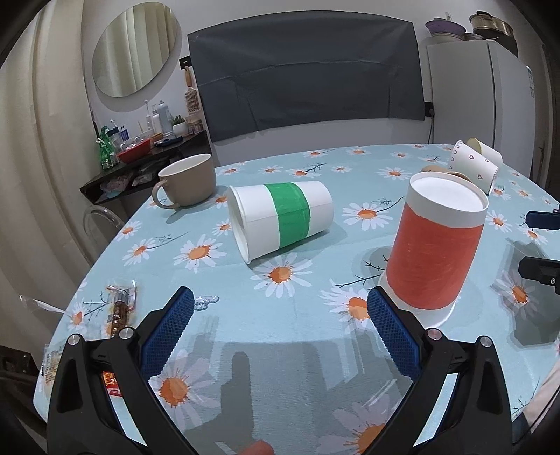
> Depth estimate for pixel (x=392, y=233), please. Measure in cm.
Approx. 21.0 cm.
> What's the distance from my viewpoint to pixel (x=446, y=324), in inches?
Approx. 4.4 in.
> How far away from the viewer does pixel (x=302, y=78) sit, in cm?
Approx. 81.4 cm.
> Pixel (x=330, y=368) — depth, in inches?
Approx. 4.4 in.
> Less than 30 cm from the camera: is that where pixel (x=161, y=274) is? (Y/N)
Y.
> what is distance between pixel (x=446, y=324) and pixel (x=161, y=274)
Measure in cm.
Approx. 27.6 cm.
